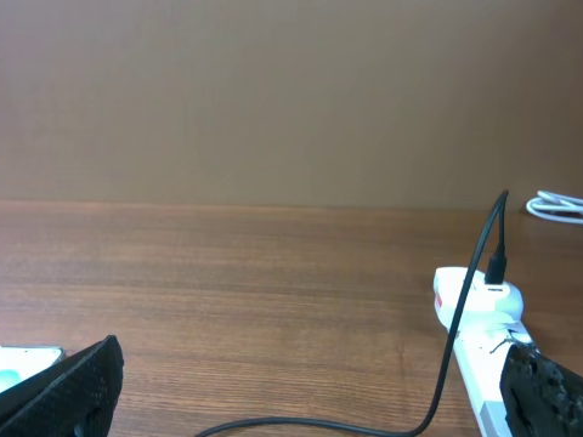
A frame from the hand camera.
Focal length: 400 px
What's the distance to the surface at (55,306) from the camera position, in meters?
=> 0.424 meters.
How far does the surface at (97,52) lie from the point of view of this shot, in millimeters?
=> 576 millimeters.
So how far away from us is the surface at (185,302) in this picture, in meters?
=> 0.425 meters.
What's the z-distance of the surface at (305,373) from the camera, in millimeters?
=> 332 millimeters.
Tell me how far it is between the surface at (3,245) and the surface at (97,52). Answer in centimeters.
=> 29.7 centimeters.
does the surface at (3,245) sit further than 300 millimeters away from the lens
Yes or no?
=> Yes.
